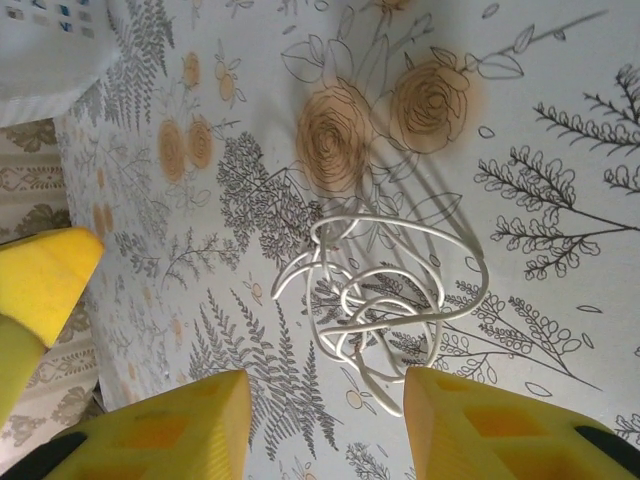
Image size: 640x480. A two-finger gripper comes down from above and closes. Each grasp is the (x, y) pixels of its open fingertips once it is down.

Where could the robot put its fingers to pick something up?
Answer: [[356, 291], [377, 357]]

